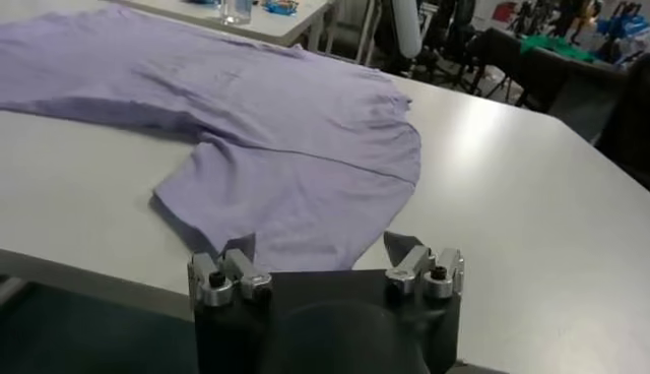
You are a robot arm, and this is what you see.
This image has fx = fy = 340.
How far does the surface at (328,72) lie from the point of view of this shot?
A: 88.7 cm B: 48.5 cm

B

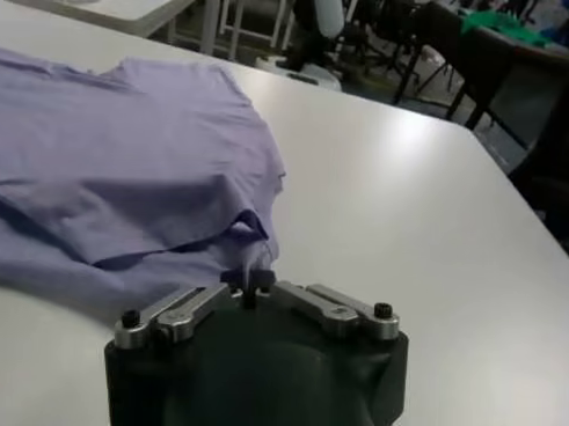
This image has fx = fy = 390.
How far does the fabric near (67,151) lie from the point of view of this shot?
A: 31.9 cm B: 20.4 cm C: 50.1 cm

A

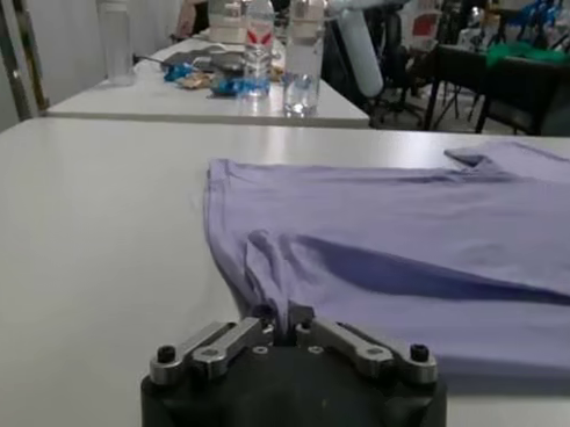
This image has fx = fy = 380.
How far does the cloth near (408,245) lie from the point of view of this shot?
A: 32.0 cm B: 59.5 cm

A

